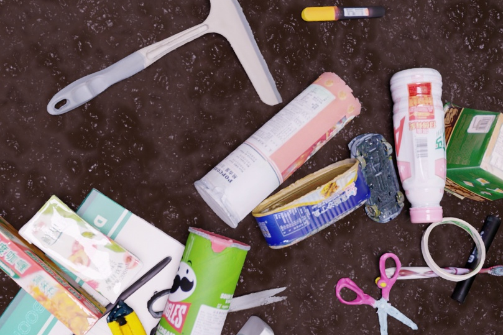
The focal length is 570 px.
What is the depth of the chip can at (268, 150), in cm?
68.7
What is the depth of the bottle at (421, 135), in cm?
74.1
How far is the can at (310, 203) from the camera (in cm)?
69.7
